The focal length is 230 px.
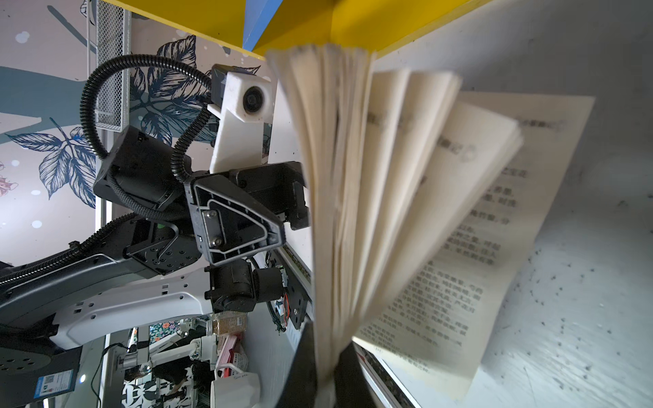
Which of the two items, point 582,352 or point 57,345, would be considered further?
point 57,345

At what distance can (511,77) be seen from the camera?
167 millimetres

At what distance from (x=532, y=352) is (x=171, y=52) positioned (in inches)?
31.03

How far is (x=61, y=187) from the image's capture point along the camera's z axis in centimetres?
52.6

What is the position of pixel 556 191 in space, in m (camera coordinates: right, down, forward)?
(0.144, -0.005, 0.143)

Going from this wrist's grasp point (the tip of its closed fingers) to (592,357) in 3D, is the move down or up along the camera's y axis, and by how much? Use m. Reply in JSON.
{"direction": "down", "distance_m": 0.032}

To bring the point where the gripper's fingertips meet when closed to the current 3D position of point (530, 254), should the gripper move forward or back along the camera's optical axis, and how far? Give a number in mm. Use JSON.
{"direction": "forward", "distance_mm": 59}

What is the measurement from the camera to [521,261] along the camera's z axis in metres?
0.157

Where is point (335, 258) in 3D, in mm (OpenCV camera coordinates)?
(3, 19, 80)

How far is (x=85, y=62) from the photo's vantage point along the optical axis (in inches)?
19.55

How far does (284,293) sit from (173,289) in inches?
7.66

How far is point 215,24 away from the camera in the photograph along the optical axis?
0.946 feet

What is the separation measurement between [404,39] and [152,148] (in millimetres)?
276

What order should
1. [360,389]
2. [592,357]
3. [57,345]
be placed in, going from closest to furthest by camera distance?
[360,389] → [592,357] → [57,345]

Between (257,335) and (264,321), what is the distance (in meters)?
0.071

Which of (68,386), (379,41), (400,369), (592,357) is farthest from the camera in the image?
(68,386)

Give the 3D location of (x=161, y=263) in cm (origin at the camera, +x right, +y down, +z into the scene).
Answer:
(-19.5, 7.0, 27.2)

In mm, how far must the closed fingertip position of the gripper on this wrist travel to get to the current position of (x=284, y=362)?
469

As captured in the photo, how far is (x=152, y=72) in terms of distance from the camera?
0.554 meters

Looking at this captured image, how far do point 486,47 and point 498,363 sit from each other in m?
0.226

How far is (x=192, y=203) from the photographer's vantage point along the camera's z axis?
0.177 meters

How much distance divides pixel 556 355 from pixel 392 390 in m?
0.168

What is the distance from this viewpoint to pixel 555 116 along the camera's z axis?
14.6cm

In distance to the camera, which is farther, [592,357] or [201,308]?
[201,308]

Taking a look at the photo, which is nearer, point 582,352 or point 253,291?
point 582,352

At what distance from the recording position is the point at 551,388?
0.142m

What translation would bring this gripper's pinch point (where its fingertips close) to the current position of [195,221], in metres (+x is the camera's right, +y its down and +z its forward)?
(-0.102, -0.035, 0.087)
